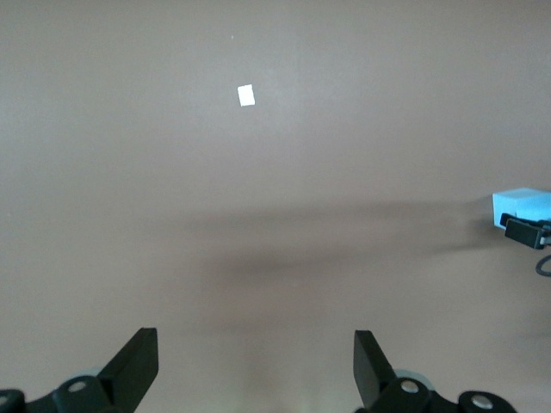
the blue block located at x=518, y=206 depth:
54 cm
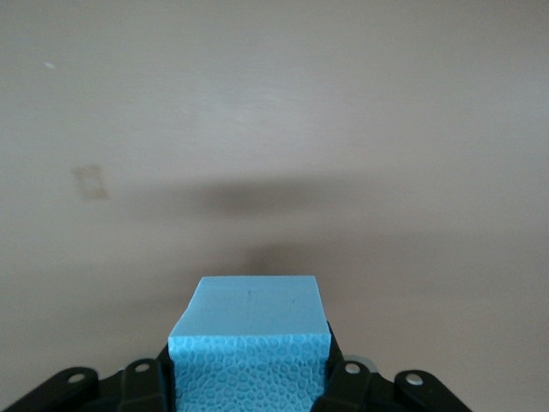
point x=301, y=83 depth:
27 cm
